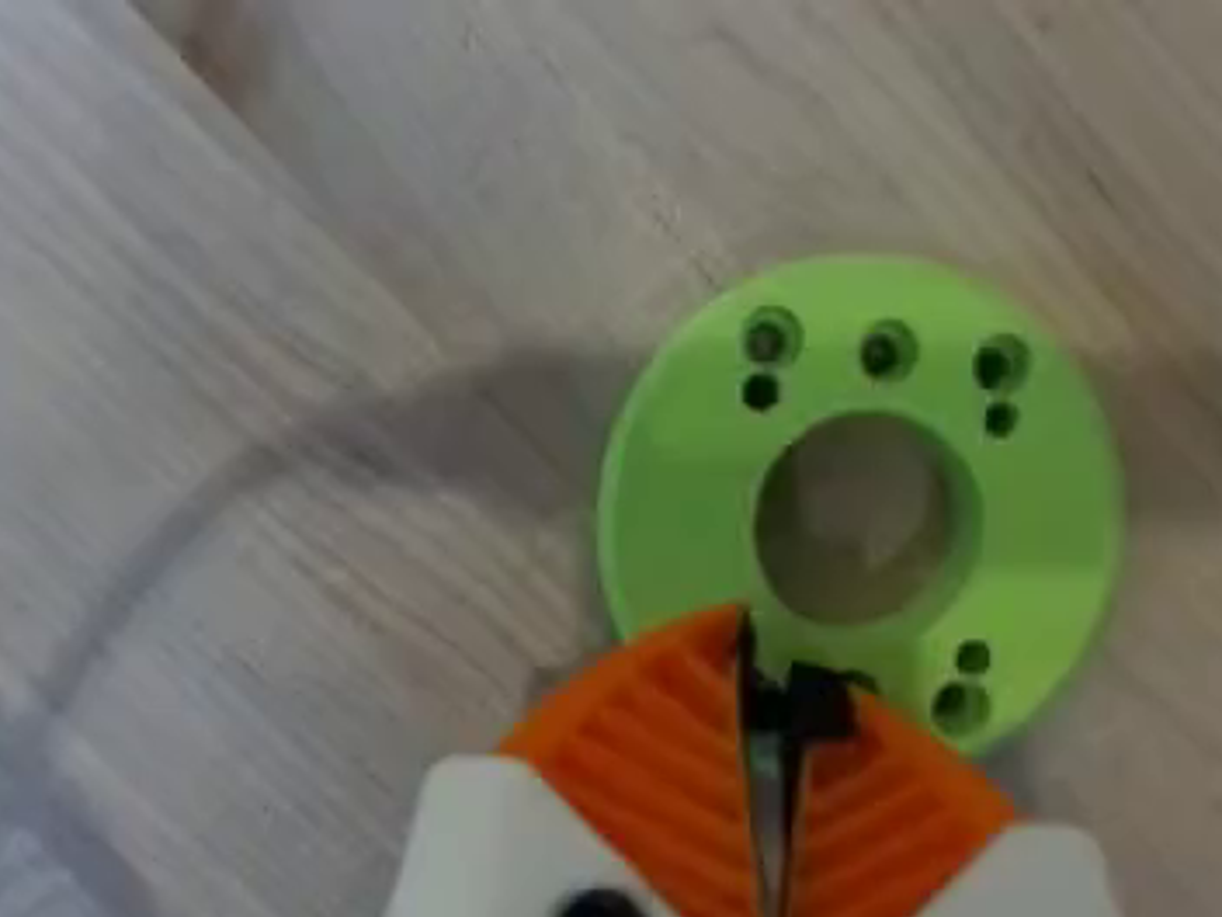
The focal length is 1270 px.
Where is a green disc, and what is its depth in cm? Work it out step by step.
Pixel: (848, 335)
Opposite edges: (629, 398), (1118, 565)
Size in pixels = √((1118 − 629)² + (565 − 398)²) = 517 px
Physical size ≈ 8.7 cm
Depth = focal length × physical size / size in pixels = 1270 × 8.7 / 517 = 21.4 cm
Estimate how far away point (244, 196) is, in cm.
20.9
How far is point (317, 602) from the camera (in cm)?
21.8
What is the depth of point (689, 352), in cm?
20.9
